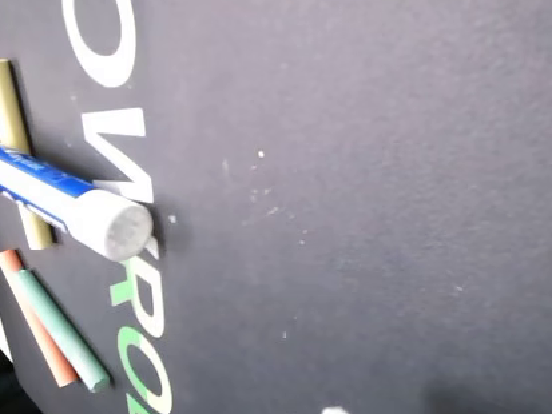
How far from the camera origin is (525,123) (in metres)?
0.07

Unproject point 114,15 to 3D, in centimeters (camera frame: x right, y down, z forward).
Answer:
(-4.4, -5.3, 13.0)

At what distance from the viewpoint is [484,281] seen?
0.260 feet

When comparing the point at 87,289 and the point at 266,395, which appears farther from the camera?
the point at 87,289

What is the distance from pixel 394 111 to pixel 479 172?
18 mm

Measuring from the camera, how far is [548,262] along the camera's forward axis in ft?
0.23

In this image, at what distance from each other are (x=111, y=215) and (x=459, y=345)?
0.330ft

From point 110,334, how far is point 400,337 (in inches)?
6.05

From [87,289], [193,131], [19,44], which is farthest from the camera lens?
[87,289]

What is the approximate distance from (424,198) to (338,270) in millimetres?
28

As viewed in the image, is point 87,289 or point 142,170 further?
point 87,289

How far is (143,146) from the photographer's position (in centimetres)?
14.1

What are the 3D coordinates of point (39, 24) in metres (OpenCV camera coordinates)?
(-0.080, -0.062, 0.163)

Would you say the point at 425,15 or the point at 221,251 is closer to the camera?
the point at 425,15

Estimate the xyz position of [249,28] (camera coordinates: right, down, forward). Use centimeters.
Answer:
(-0.6, -3.7, 9.8)

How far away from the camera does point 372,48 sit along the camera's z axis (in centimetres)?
8.1

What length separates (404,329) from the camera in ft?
0.31

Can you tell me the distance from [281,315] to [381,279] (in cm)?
3.6

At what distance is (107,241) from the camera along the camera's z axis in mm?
140

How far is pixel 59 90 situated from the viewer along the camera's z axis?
16.8 cm

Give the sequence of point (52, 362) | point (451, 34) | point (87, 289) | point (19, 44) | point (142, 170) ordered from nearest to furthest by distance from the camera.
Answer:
point (451, 34) → point (142, 170) → point (19, 44) → point (87, 289) → point (52, 362)

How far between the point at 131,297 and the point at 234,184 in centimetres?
8.8

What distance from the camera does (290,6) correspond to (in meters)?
0.09
